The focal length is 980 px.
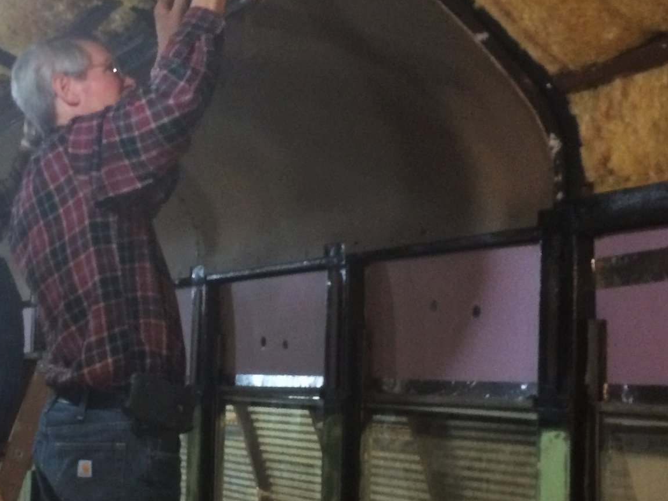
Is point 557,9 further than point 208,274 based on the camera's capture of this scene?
No

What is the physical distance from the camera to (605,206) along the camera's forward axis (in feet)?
6.67

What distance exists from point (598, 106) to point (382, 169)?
0.61 m

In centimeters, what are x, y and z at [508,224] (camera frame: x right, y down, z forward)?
(37, -5, 222)

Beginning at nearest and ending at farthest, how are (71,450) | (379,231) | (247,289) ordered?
(71,450)
(379,231)
(247,289)

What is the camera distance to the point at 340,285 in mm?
2645

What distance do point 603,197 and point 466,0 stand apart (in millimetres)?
472

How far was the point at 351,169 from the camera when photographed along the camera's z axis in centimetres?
256

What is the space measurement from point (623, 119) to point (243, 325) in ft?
4.69

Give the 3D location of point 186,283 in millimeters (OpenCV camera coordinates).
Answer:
(-499, 110, 3277)

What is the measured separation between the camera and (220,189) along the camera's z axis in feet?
9.96

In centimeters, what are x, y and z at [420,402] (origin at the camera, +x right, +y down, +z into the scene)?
(21, 37, 244)

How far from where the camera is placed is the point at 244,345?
303 cm

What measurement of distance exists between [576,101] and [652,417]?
63 centimetres

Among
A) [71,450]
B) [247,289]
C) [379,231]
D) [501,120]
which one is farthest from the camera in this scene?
[247,289]

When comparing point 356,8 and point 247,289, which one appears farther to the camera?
point 247,289

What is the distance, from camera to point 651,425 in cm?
197

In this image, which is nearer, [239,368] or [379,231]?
[379,231]

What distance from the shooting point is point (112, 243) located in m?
1.89

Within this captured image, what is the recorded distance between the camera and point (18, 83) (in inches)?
85.4

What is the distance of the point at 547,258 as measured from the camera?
2.13 m

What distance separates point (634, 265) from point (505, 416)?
18.3 inches

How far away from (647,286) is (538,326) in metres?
0.25
